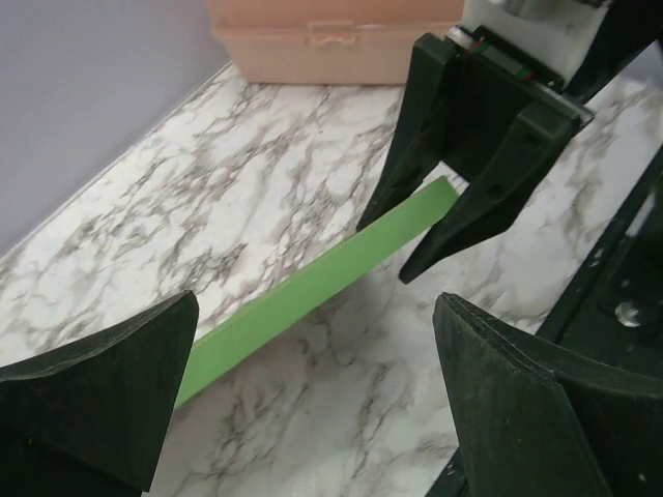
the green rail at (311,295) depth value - 21.6 centimeters.
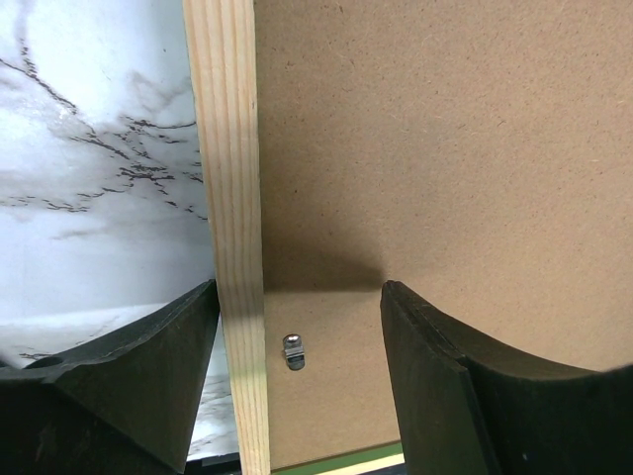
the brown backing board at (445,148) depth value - 13.2 centimeters.
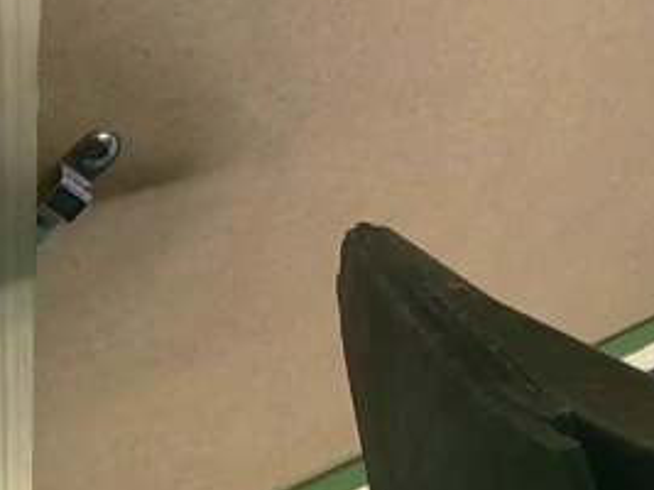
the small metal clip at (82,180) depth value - 15.0 centimeters.
